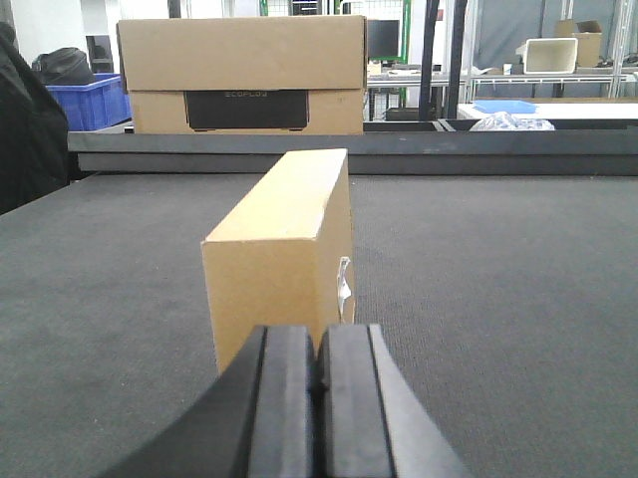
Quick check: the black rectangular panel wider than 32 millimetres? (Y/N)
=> Y
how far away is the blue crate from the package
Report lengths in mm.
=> 1600 millimetres
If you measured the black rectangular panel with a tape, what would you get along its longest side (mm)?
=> 240 millimetres
